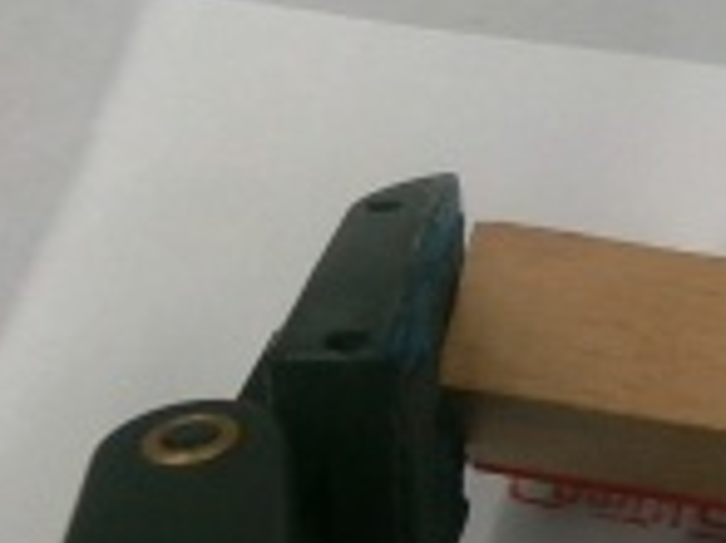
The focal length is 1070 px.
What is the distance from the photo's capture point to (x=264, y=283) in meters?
0.132

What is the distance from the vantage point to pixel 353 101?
14.1cm

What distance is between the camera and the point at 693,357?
8.4cm

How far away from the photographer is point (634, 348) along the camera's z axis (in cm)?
8.6

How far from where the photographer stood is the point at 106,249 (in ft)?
0.453

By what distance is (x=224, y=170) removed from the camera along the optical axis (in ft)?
0.460

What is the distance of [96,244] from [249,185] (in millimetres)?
19

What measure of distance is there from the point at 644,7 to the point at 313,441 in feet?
0.288

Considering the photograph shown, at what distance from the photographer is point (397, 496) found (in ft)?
0.251

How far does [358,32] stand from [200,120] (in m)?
0.023

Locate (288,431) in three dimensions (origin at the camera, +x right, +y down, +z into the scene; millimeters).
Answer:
(-5, 11, 77)

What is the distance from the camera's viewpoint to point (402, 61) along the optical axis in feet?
0.467

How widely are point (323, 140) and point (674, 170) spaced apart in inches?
1.73

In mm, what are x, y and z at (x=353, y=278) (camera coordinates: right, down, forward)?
(0, 1, 85)

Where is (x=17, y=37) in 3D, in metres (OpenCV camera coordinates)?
(-0.044, -0.031, 0.156)

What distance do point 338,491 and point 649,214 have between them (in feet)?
0.212

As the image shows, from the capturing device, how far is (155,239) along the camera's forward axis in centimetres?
13.8

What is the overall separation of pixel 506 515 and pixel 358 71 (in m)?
0.061
